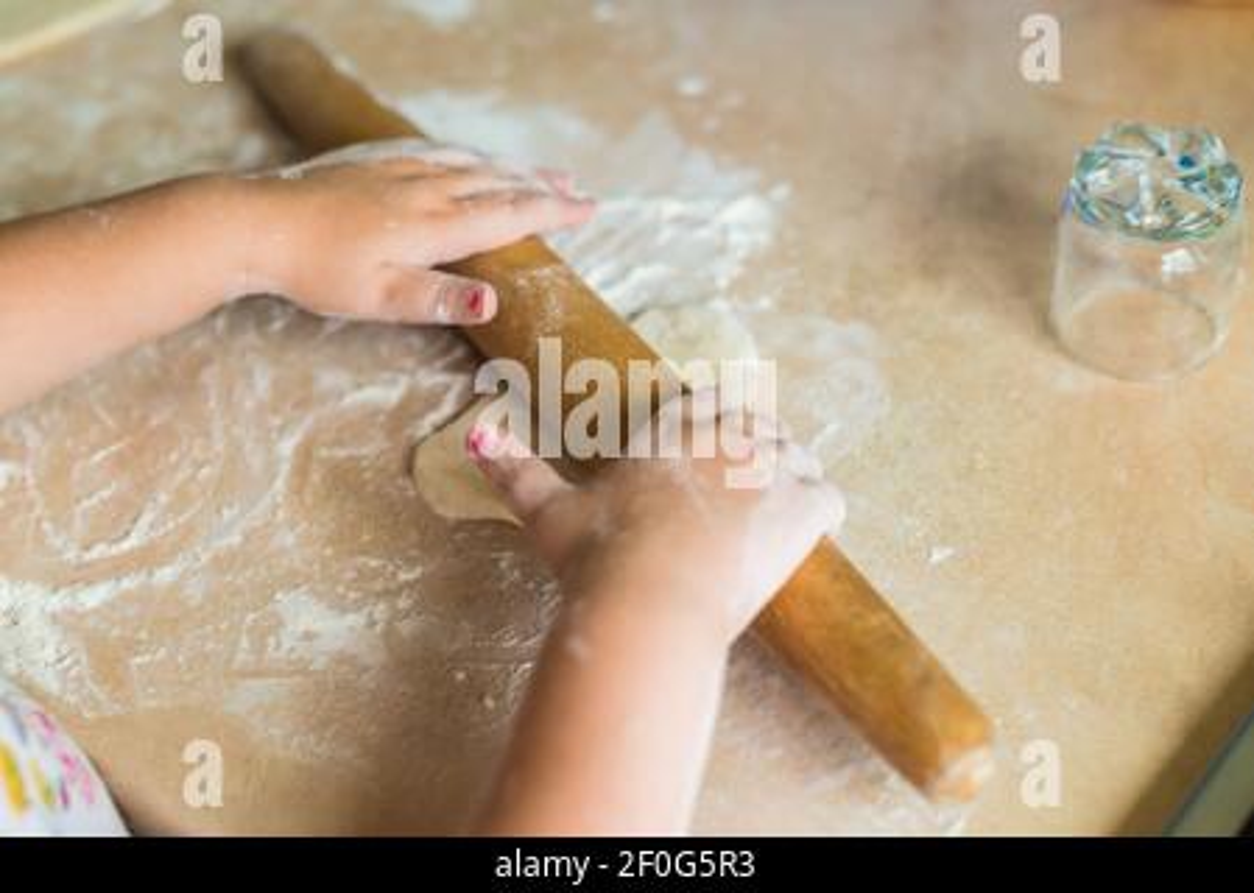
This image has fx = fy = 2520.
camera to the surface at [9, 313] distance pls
approx. 98.0cm
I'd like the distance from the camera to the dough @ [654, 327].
approx. 102.1cm
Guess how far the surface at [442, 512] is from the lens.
approx. 95.5cm
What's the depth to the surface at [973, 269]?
approx. 103.6cm
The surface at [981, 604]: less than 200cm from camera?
yes
